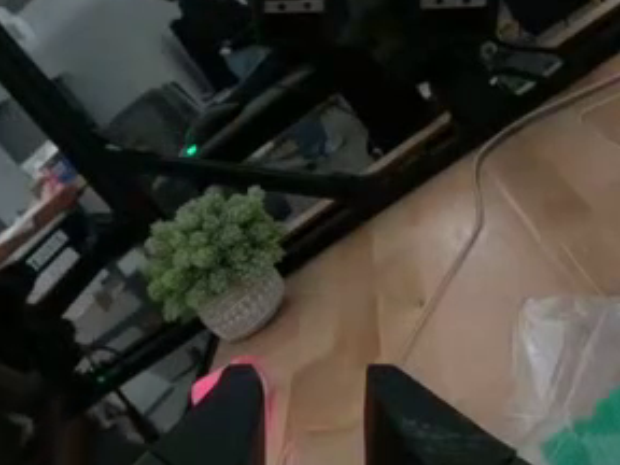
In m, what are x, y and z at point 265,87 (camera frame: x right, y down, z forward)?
(-0.075, -0.235, 1.152)

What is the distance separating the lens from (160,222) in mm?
703

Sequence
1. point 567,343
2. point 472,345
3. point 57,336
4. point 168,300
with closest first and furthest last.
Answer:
point 567,343
point 472,345
point 168,300
point 57,336

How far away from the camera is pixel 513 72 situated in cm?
73.0

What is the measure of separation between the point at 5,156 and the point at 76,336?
476.8 centimetres

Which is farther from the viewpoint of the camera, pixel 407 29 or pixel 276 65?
pixel 276 65

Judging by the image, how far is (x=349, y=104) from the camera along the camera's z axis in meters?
1.160

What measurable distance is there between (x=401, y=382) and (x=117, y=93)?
4951 mm

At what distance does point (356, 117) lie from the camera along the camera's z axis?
1161 millimetres

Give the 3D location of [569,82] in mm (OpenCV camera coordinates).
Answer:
(245, -141, 704)

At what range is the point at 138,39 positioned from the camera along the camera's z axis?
475.1 centimetres

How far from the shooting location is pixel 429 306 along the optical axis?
0.525 meters

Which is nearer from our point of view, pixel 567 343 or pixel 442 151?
pixel 567 343

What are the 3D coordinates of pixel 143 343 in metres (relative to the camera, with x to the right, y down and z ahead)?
(-0.217, 0.144, 0.886)

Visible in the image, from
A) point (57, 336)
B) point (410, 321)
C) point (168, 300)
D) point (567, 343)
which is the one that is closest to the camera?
point (567, 343)

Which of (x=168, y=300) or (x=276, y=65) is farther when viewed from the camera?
(x=276, y=65)

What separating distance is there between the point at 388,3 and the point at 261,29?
0.103 metres

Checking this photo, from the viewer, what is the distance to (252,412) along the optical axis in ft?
0.281

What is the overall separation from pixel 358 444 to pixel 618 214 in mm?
222

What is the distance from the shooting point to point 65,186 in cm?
290.1

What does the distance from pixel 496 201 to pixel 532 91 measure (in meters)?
0.167

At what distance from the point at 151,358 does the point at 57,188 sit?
224.4 cm

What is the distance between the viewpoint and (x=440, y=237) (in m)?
0.608
